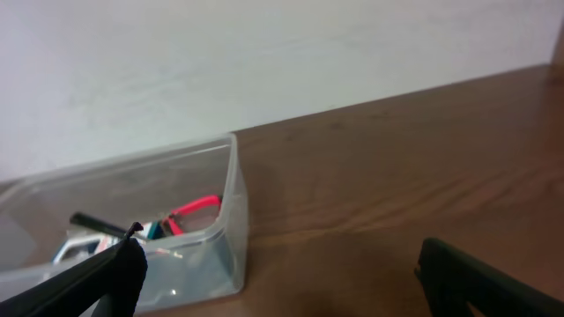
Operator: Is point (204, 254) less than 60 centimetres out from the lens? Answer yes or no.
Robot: Yes
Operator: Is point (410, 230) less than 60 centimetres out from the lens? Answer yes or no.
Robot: Yes
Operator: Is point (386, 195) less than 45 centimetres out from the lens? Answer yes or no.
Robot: Yes
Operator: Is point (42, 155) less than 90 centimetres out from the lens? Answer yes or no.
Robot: Yes
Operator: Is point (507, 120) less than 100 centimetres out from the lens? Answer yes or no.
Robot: Yes
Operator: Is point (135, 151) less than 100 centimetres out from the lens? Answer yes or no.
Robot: Yes
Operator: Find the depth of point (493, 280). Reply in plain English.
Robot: Approximately 6.5 centimetres.
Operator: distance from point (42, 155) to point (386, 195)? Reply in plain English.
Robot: Roughly 73.9 centimetres in a straight line.
